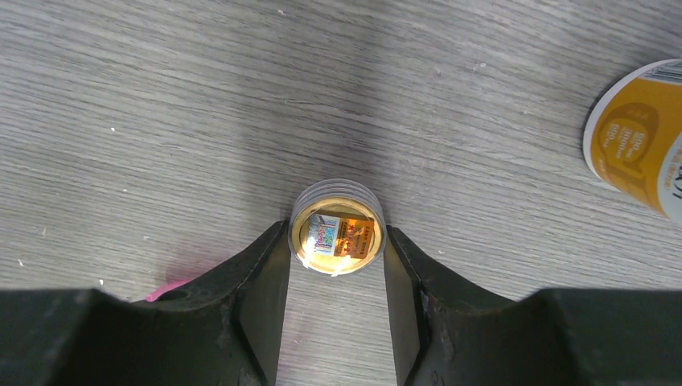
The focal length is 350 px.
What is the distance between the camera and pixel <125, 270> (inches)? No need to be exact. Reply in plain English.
Relative to the camera, pixel <125, 270> sits at a depth of 6 inches.
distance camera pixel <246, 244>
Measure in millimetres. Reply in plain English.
In this image, the depth of pixel <246, 244> is roughly 157 millimetres.
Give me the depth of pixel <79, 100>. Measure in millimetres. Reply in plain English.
The camera is separated from pixel <79, 100> by 127 millimetres.
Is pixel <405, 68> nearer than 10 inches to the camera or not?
yep
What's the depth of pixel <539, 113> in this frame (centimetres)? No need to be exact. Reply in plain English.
The distance between the lens and pixel <539, 113> is 13 centimetres.
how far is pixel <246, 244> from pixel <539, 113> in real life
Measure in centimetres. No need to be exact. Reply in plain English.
Straight-line distance, pixel <539, 113> to pixel <246, 244>: 13 centimetres.
